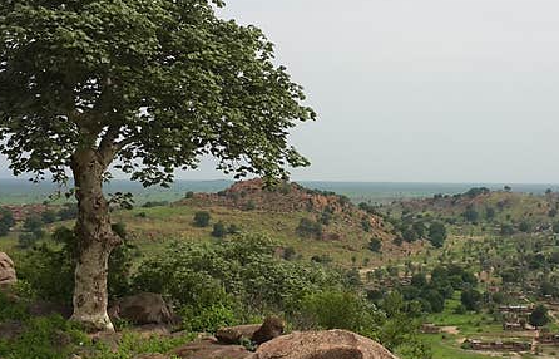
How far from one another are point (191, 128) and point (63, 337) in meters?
6.67

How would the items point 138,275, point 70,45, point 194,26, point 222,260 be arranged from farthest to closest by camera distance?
point 222,260
point 138,275
point 194,26
point 70,45

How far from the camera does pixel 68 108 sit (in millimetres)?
18244

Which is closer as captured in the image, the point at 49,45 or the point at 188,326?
the point at 49,45

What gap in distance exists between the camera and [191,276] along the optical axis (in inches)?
920

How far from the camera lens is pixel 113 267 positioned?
22.8m

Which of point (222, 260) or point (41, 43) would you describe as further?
point (222, 260)

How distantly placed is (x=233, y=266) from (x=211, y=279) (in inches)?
186

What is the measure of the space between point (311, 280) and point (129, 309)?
43.3 feet

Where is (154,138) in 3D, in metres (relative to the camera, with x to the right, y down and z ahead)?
(-3.39, -1.08, 19.12)

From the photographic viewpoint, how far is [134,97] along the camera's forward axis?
59.1 ft

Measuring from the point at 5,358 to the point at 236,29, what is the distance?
36.8 ft

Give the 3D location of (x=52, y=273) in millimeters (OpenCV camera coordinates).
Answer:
(-7177, 3016, 21942)

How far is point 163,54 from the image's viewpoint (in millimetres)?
19210

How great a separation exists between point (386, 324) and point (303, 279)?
4.63 m

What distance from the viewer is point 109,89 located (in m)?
18.3

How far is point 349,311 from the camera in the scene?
24.2 meters

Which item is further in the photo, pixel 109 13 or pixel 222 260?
pixel 222 260

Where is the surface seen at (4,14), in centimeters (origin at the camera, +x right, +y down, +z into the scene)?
(-672, -400, 1782)

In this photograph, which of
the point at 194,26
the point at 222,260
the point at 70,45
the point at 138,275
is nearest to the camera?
the point at 70,45

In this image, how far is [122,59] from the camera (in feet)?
59.2

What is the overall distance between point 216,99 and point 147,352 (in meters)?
7.17

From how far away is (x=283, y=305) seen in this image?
95.9ft
